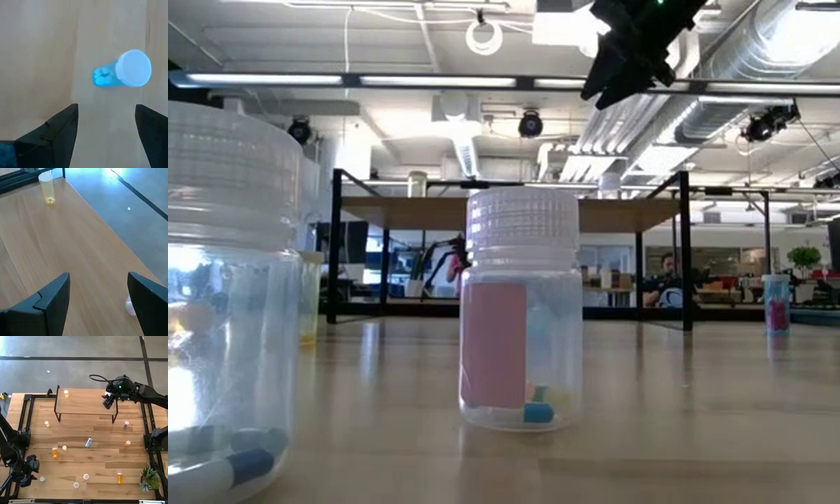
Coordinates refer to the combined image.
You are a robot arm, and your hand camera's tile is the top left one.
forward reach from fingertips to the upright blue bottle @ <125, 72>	0.9cm
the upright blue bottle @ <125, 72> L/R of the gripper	right
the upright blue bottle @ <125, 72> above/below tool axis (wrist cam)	2.7cm up
